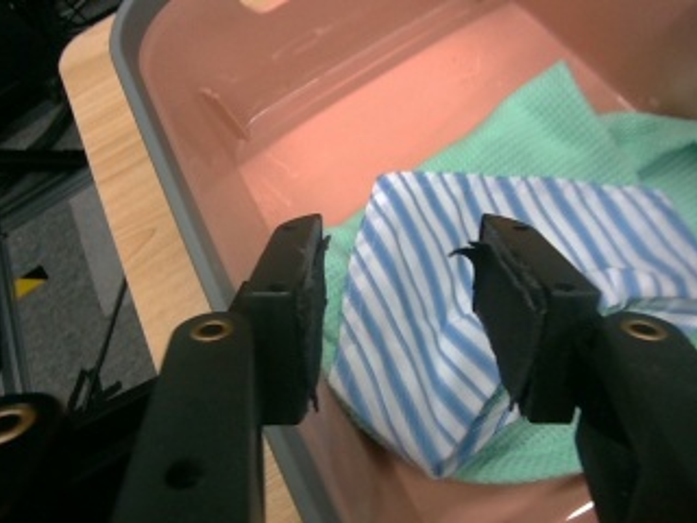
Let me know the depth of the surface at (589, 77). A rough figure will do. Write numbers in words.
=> two hundred twenty-one millimetres
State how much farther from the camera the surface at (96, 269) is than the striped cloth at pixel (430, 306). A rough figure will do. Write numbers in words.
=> nine hundred eighty-three millimetres
